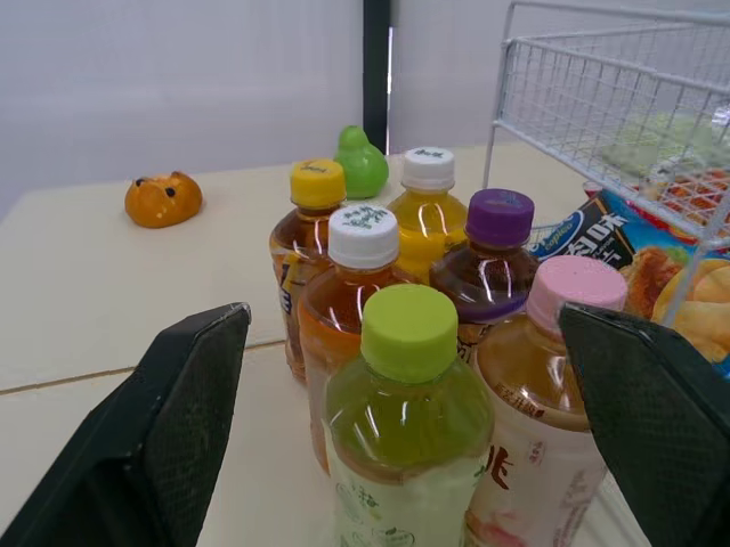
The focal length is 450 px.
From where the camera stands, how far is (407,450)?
13.9 centimetres

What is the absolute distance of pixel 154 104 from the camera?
686mm

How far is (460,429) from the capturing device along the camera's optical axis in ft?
0.466

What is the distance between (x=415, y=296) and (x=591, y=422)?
0.236 ft

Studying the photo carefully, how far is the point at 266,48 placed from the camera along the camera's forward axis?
692 millimetres

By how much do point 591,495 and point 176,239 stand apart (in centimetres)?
44.8

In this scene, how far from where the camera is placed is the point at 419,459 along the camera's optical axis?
138 millimetres

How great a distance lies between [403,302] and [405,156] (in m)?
0.133

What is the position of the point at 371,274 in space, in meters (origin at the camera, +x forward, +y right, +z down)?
(0.192, 0.002, 0.000)

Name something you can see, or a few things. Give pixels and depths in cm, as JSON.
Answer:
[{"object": "green-capped bottle", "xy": [408, 446], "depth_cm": 13.9}]

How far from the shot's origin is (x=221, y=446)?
0.262 ft

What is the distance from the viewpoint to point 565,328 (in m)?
0.101

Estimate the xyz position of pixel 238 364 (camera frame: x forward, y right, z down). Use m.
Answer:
(0.094, -0.027, 0.019)

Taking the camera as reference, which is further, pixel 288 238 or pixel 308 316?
pixel 288 238

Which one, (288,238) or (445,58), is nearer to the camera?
(288,238)

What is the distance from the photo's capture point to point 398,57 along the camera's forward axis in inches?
29.68

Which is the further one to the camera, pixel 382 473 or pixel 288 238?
pixel 288 238

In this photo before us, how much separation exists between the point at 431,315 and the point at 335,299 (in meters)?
0.064
